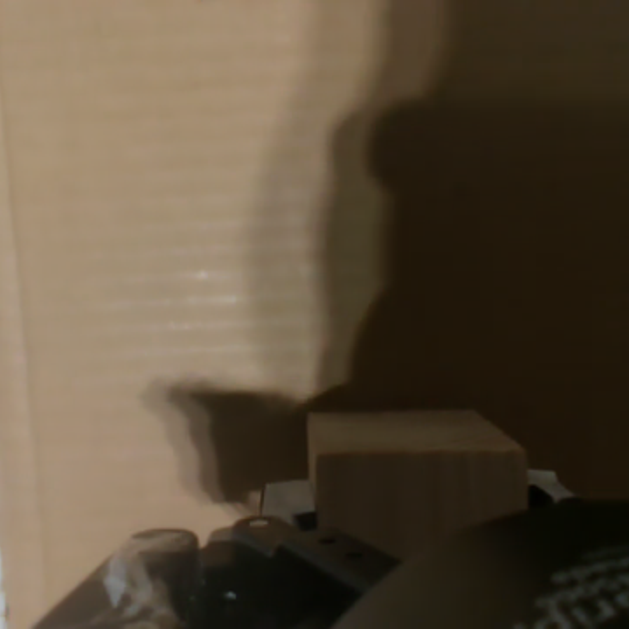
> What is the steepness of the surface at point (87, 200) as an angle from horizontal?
approx. 1 deg
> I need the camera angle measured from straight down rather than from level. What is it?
approx. 6 deg
